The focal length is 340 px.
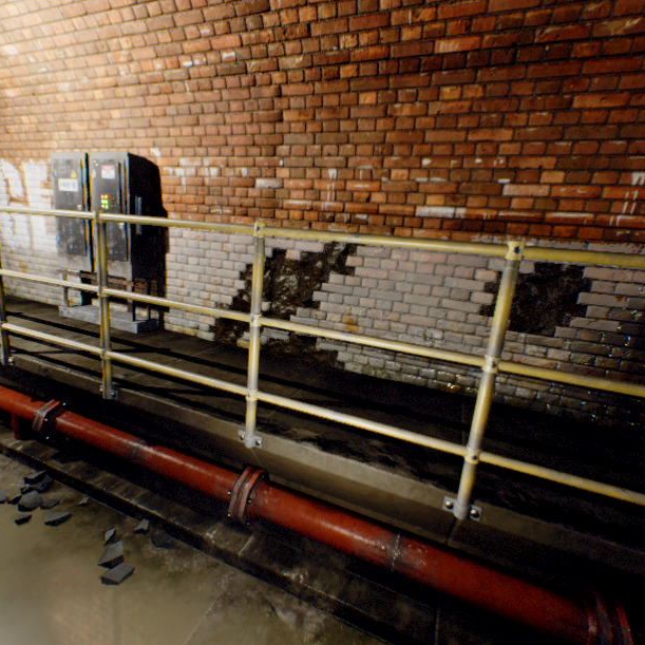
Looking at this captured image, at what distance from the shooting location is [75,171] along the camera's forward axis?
12.5ft

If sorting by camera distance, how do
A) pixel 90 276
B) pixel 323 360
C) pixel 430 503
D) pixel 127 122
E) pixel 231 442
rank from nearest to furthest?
1. pixel 430 503
2. pixel 231 442
3. pixel 323 360
4. pixel 127 122
5. pixel 90 276

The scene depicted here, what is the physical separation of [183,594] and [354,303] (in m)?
2.44

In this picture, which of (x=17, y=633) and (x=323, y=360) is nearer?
(x=17, y=633)

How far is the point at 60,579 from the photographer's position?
212cm

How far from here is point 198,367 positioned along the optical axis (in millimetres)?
3049

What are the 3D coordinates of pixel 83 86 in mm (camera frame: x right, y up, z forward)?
(-2557, 2539, 3642)

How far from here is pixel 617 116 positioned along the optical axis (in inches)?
86.0

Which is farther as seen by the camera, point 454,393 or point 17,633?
point 454,393

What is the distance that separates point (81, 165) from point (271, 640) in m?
4.63

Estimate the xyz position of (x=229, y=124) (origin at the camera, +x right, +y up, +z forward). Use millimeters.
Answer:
(-883, 1895, 3224)

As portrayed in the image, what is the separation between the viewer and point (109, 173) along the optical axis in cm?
360

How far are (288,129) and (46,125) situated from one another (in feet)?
10.8

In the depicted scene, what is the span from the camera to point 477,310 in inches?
109

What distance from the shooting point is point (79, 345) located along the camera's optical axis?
101 inches

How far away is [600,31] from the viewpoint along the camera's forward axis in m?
2.04

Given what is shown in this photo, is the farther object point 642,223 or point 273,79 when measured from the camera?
point 273,79

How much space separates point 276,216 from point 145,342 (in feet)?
6.28

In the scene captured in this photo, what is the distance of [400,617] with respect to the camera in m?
1.94

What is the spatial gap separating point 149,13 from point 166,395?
3.26 m

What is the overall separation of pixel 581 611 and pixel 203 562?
85.9 inches

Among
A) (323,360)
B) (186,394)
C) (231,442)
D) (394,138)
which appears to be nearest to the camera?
(231,442)

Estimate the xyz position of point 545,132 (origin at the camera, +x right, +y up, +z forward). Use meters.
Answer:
(1.57, 1.34, 2.35)
